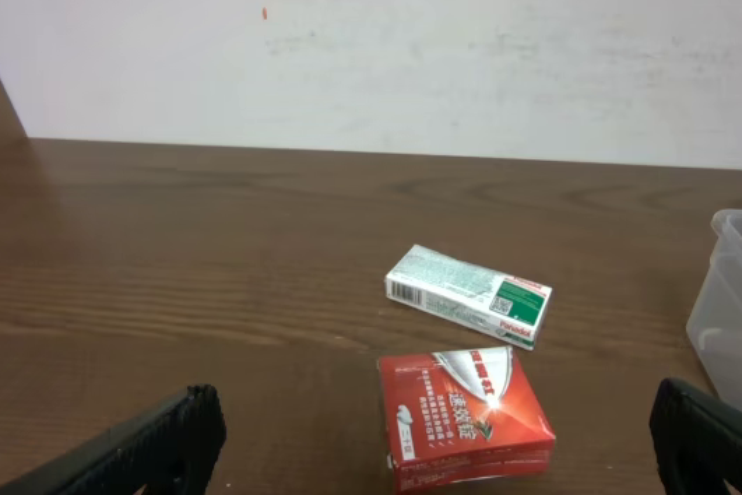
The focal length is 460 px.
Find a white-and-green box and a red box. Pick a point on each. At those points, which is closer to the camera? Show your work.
White-and-green box: pixel (468, 294), depth ≈ 33.4 cm
Red box: pixel (463, 417), depth ≈ 23.9 cm
Comparison: 23.9 < 33.4
Closer to the camera: red box
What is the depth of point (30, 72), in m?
0.561
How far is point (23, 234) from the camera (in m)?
0.427
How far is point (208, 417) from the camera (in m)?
0.092
